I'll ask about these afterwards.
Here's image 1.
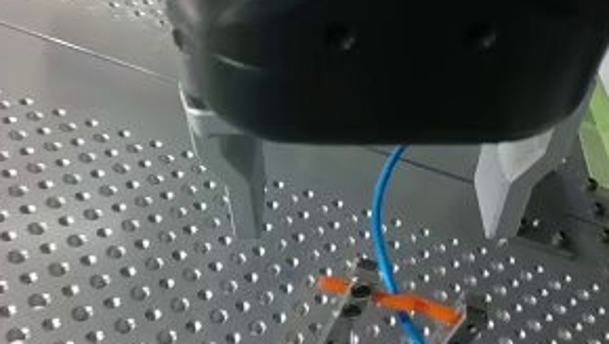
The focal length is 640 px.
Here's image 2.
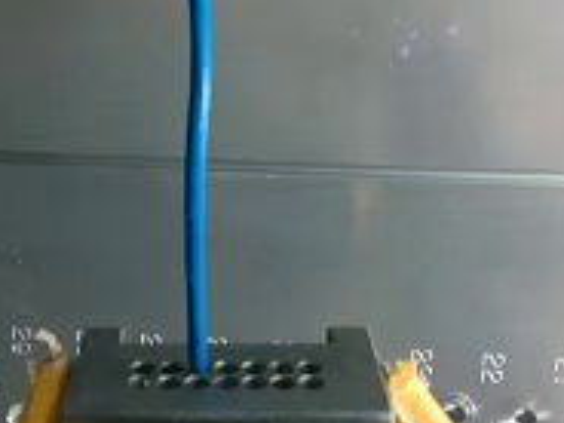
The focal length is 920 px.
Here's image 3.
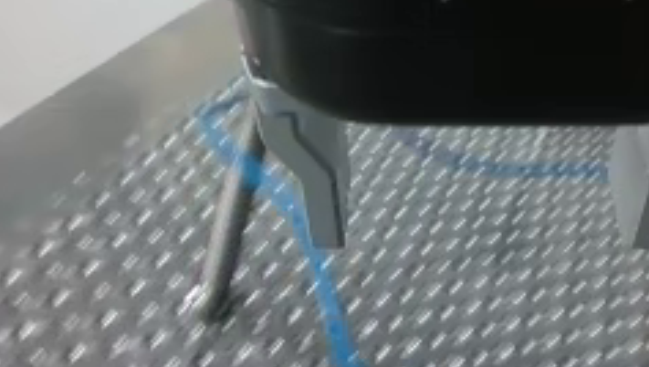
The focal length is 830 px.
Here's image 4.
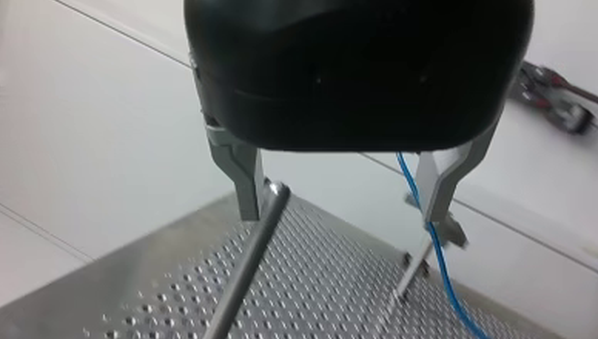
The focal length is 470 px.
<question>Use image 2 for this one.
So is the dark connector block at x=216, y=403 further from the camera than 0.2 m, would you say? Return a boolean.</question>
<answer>false</answer>
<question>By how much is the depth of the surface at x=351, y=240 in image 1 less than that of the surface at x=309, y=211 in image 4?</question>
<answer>0.307 m</answer>
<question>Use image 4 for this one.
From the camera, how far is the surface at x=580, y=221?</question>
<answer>about 1.237 m</answer>
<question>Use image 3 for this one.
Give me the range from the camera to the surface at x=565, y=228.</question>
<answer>about 0.456 m</answer>
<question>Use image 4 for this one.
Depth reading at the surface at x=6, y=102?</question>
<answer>about 1.419 m</answer>
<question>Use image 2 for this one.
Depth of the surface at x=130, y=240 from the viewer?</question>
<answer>about 0.267 m</answer>
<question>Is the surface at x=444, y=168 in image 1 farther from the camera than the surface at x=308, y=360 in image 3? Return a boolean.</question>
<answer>true</answer>
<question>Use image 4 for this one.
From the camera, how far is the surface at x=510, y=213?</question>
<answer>about 1.174 m</answer>
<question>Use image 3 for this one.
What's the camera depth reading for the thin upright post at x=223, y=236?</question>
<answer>about 0.321 m</answer>
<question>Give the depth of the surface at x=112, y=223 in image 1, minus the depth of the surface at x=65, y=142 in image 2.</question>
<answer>0.080 m</answer>
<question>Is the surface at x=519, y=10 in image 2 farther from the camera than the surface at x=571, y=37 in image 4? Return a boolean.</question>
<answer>false</answer>
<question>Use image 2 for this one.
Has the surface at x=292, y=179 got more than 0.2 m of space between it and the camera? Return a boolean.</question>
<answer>true</answer>
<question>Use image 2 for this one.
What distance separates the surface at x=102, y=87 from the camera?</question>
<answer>about 0.260 m</answer>
